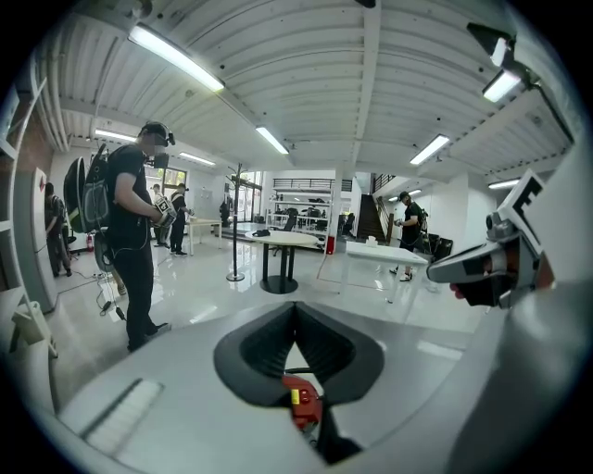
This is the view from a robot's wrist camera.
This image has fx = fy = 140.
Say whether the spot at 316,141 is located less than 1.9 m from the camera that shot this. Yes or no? No.
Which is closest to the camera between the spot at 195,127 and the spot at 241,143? It looks like the spot at 195,127 is nearer.
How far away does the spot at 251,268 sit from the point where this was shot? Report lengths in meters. It's about 2.44 m away.
